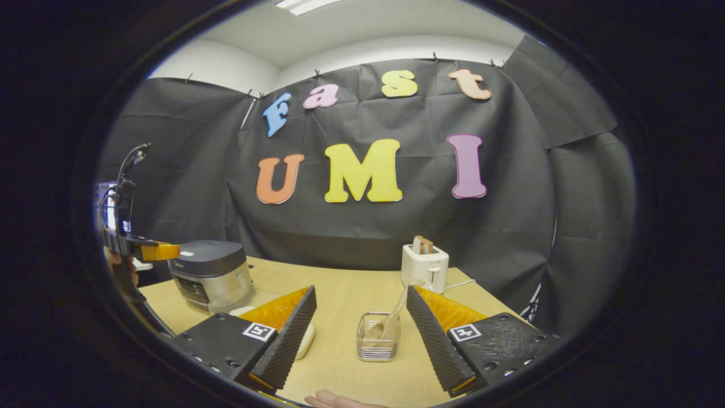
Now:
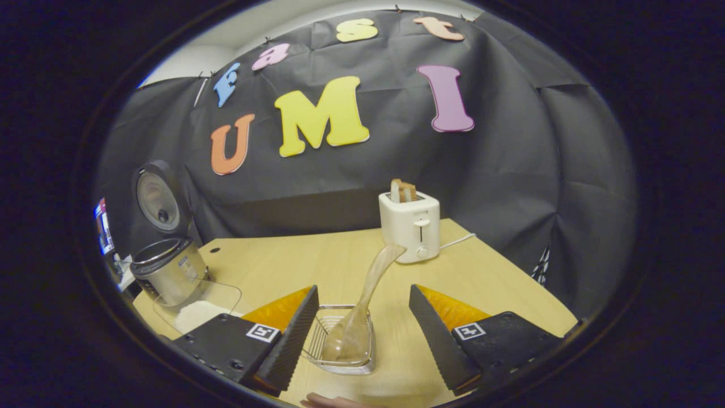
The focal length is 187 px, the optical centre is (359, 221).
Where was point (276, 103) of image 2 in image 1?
[326, 151]
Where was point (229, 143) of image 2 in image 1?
[277, 176]
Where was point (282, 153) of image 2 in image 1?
[327, 198]
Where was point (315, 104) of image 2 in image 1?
[360, 161]
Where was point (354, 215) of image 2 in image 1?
[381, 259]
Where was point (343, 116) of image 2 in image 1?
[383, 177]
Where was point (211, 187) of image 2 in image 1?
[253, 211]
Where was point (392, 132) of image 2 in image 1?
[420, 197]
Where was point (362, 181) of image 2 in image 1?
[391, 233]
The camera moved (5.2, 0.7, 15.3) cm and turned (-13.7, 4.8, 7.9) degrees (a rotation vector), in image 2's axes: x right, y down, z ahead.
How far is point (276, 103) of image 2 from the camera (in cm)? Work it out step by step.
In image 1: (326, 151)
Lens distortion: too large to triangulate
Depth ≈ 57.4 cm
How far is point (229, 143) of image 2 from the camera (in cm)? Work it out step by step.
In image 1: (277, 176)
Lens distortion: too large to triangulate
Depth ≈ 67.1 cm
